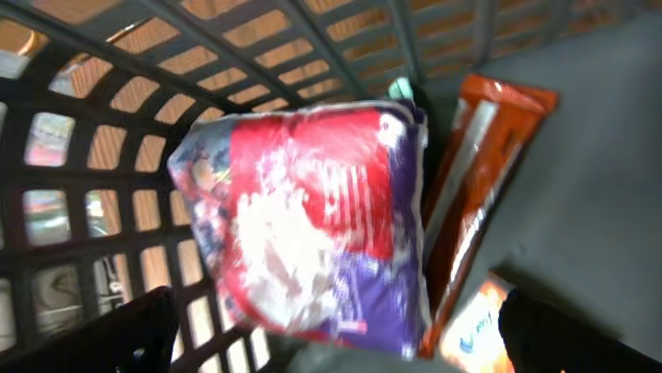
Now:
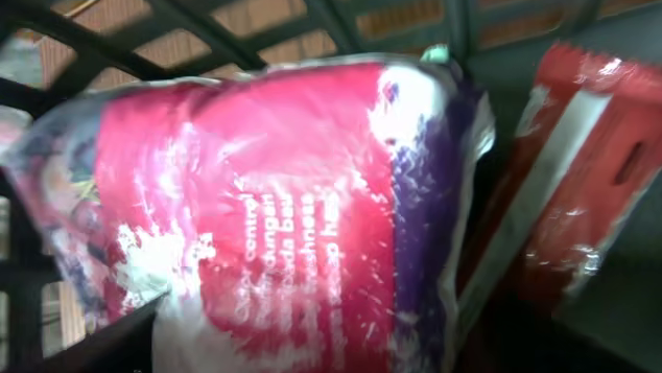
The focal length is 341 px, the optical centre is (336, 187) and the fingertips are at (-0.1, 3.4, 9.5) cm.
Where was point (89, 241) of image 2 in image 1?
[220, 206]
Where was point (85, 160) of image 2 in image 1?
[223, 160]
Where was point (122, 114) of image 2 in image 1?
[244, 135]
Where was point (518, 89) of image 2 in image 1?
[451, 100]
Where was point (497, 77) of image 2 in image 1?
[439, 93]
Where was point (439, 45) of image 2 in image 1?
[403, 79]
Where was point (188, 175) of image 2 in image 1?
[290, 163]
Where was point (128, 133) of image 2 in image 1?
[250, 144]
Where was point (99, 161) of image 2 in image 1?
[233, 160]
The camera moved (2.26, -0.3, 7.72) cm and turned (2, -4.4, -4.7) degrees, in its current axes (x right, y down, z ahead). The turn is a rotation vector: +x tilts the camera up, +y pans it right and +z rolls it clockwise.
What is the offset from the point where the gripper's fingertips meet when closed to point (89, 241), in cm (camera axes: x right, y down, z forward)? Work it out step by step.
Same point in image 1: (220, 206)
Lens distortion: small
Without the rotation = (220, 206) rotated by (-2, 4.4, 4.7) degrees = (247, 209)
Parallax in x = 247 - 89 = 158 px
Pixels from centre = 247 - 336 = -89 px
Depth = (focal length * move right - pixels from centre * move ahead) / parallax = (341 * 2.26 - (-89) * 7.72) / 158 = (770.66 - (-687.08)) / 158 = 1457.74 / 158 = 9.2 cm
Right of the camera = (x - centre x) * depth / focal length = (89 - 336) * 9.2 / 341 = -6.7 cm
Down from the camera = (y - centre y) * depth / focal length = (241 - 187) * 9.2 / 341 = 1.5 cm
From the fingertips = (right, down, depth) - fingertips = (-6.7, 1.5, 9.2) - (-0.1, 3.4, 9.5) = (-6.6, -1.9, -0.3) cm
Between the fingers? no
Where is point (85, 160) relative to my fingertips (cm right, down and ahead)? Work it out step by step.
Same point in image 1: (223, 160)
Lens distortion: small
Without the rotation = (223, 160) rotated by (-2, 4.4, 4.7) degrees = (254, 165)
Parallax in x = 254 - 85 = 169 px
Pixels from centre = 254 - 336 = -82 px
Depth = (focal length * move right - pixels from centre * move ahead) / parallax = (341 * 2.26 - (-82) * 7.72) / 169 = (770.66 - (-633.04)) / 169 = 1403.7 / 169 = 8.3 cm
Right of the camera = (x - centre x) * depth / focal length = (85 - 336) * 8.3 / 341 = -6.1 cm
Down from the camera = (y - centre y) * depth / focal length = (160 - 187) * 8.3 / 341 = -0.7 cm
From the fingertips = (right, down, depth) - fingertips = (-6.1, -0.7, 8.3) - (-0.1, 3.4, 9.5) = (-6.0, -4.1, -1.2) cm
Between the fingers? no
